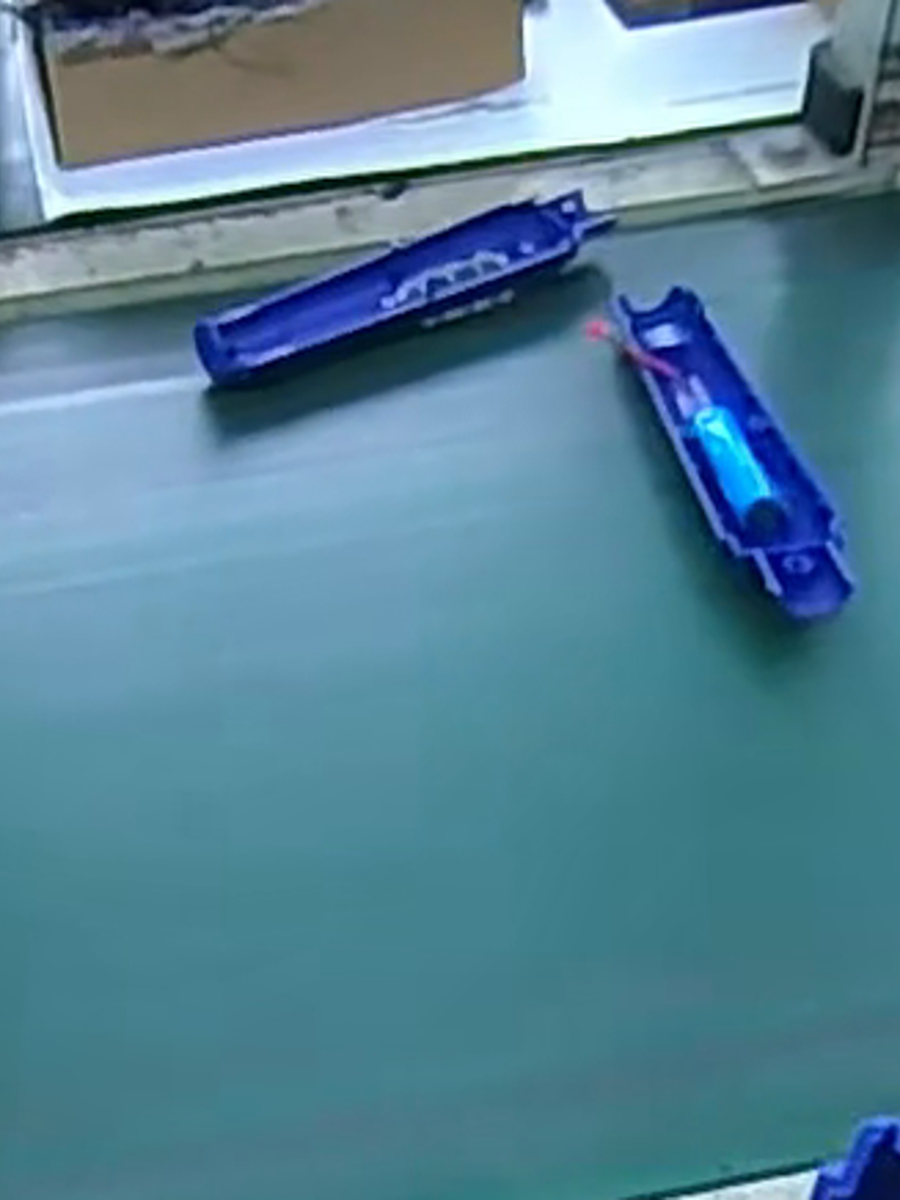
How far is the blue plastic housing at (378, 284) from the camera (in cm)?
71.0
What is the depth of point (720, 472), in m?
0.62
